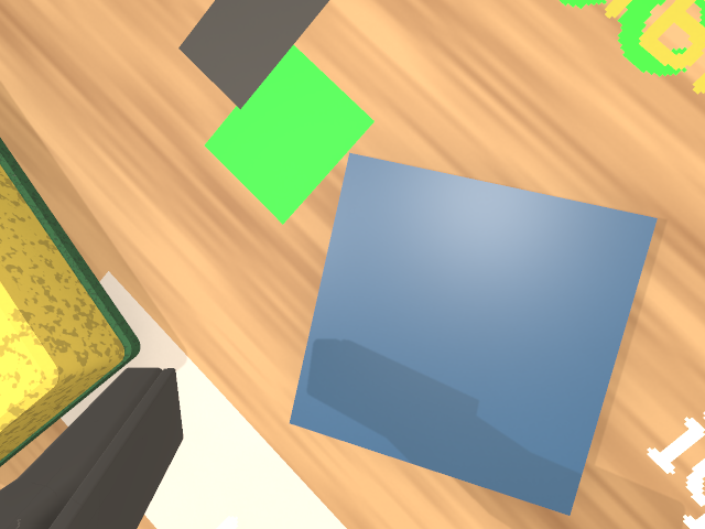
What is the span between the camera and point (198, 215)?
5.84 inches

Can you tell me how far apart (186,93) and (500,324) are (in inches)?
3.90

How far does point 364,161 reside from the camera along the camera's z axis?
130 mm

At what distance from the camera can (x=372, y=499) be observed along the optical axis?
0.142m

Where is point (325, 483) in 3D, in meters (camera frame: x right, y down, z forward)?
(-0.007, 0.057, 0.145)

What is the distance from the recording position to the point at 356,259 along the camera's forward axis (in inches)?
5.19

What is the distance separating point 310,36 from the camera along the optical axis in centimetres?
13.8

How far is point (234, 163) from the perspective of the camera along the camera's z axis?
0.145 metres

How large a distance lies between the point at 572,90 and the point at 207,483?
13.6 cm

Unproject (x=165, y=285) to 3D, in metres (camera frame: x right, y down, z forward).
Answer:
(-0.051, 0.006, 0.152)

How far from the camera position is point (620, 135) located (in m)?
0.123

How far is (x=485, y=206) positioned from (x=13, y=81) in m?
0.137

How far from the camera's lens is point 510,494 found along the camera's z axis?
12.7 cm

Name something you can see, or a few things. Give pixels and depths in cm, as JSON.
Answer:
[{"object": "tile", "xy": [469, 326], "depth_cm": 12.7}]

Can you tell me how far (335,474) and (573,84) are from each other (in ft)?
0.362
